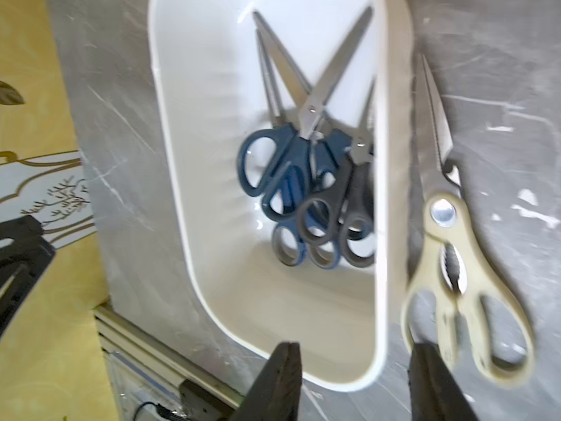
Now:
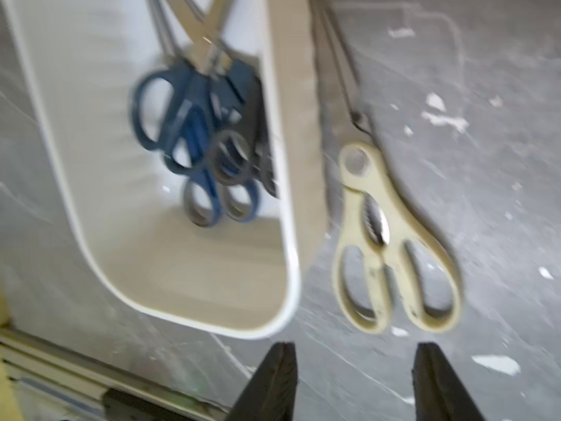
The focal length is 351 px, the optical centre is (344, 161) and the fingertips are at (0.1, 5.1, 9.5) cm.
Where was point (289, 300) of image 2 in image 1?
[377, 359]
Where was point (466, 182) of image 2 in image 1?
[551, 275]
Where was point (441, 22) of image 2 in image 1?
[542, 125]
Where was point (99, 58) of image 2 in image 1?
[218, 113]
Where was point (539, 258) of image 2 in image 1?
out of view
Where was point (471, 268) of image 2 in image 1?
[549, 354]
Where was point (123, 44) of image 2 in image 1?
[236, 101]
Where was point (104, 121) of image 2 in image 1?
[217, 167]
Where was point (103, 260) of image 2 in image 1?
[203, 284]
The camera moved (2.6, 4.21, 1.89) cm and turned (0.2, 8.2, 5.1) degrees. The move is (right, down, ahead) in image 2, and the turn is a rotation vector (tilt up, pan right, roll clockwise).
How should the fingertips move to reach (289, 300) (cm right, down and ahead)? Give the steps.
Same point in image 1: (377, 359)
Lens distortion: small
With the camera's turn undone = (377, 359) rotated by (-0.2, -8.2, -5.1) degrees = (344, 358)
Disparity in y = 358 - 300 = 58 px
Pixels from centre = 358 - 161 = 197 px
Depth = (focal length · move down - pixels from centre · move ahead) / disparity = (351 · 4.21 - 197 · 1.89) / 58 = (1477.71 - 372.33) / 58 = 1105.38 / 58 = 19.1 cm
Right of the camera ≈ -3.0 cm
Down from the camera ≈ 7.1 cm
Offset = (right, down, depth) - fingertips = (-3.0, 7.1, 19.1) - (0.1, 5.1, 9.5) = (-3.1, 2.0, 9.6) cm
Is that point where the fingertips would close? no
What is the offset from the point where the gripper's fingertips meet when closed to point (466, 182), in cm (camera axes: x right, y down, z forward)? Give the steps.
Same point in image 1: (551, 275)
Lens distortion: small, but non-square pixels can throw off triangulation
Estimated depth ≈ 20.0 cm
Right of the camera = (x - centre x) · depth / focal length = (466 - 344) · 20.0 / 351 = 7.0 cm
Down from the camera = (y - centre y) · depth / focal length = (182 - 161) · 20.0 / 351 = 1.2 cm
Offset = (right, down, depth) - fingertips = (7.0, 1.2, 20.0) - (0.1, 5.1, 9.5) = (6.9, -3.9, 10.5) cm
Is that point where the fingertips would close? no
